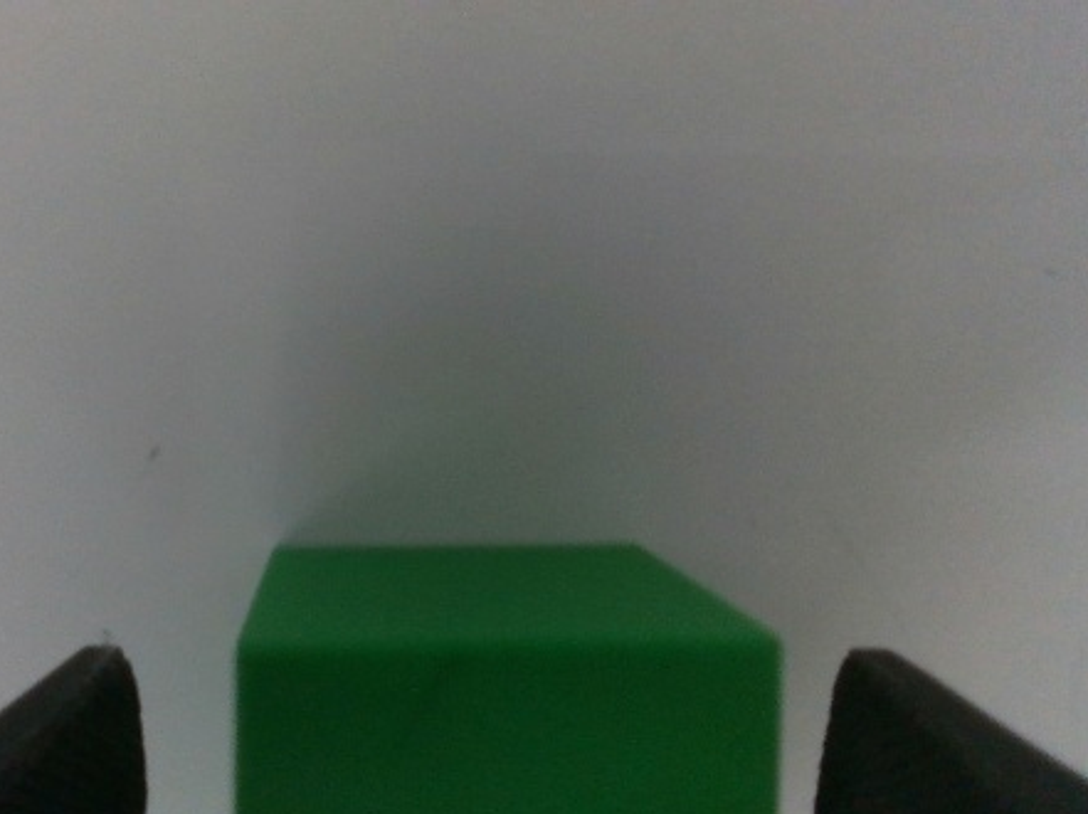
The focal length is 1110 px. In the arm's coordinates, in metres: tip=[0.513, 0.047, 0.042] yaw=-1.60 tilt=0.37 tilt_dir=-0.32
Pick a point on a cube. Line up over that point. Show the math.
Cube: at (509, 716)
Spot straight below the gripper: (472, 750)
Gap right in the picture ≈ 0.004 m
Gap up in the picture ≈ 0.004 m
Picture right, in the arm's axes = (cos(yaw), sin(yaw)) = (cos(-1.60), sin(-1.60)) = (-0.029, -1.000)
Picture up, in the arm's axes = (-sin(yaw), cos(yaw)) = (1.000, -0.029)
Move = gap right × picture right + gap up × picture up = 0.004 × (-0.029, -1.000) + 0.004 × (1.000, -0.029) = (0.004, -0.004) m
Target = tip + move = (0.513, 0.047) + (0.004, -0.004) = (0.517, 0.043) m
Length of the move = √(0.004² + (-0.004)²) = 0.006 m
Lined up already (within 0.02 m)? 0.006 < 0.02, so yes
